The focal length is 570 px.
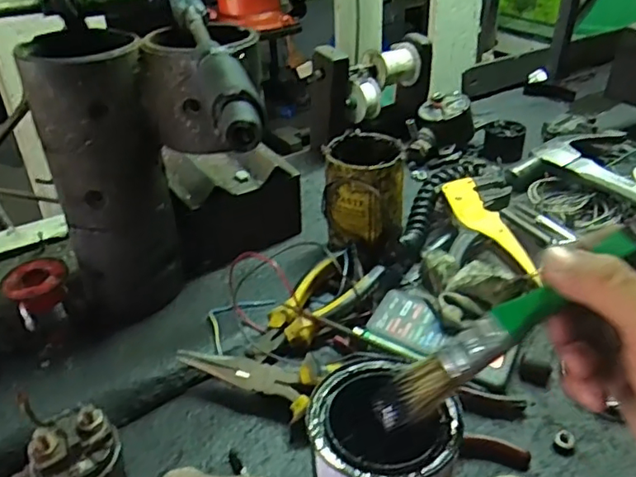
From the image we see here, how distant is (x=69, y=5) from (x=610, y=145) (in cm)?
61.3

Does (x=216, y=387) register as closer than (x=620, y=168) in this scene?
Yes

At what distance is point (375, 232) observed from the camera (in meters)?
0.535

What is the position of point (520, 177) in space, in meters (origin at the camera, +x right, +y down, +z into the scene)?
(0.243, -0.074, 0.682)

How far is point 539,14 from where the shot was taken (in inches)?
63.62

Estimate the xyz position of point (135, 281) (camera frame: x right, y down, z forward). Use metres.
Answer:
(-0.159, 0.037, 0.502)

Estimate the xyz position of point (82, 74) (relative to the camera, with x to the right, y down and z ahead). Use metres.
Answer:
(-0.165, -0.115, 0.405)

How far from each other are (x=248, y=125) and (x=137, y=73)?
0.186 meters

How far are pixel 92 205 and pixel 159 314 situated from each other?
11.9 centimetres

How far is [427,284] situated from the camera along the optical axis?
527mm

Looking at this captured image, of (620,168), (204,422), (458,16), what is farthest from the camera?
(458,16)

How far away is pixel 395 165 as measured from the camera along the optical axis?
0.519 m

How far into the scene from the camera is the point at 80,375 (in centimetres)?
46.7

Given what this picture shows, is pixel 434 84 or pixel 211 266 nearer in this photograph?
pixel 211 266

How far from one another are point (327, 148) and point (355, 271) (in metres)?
0.119

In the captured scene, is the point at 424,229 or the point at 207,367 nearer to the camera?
the point at 207,367

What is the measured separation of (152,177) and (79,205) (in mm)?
60

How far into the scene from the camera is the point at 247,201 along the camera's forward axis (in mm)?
569

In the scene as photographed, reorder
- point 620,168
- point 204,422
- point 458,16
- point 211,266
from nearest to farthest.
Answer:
point 204,422 → point 211,266 → point 620,168 → point 458,16

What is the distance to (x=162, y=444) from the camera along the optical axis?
0.421 metres

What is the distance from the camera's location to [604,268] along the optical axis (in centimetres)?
25.2

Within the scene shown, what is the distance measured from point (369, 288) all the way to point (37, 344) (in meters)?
0.288

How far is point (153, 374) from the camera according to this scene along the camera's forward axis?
46.6 centimetres
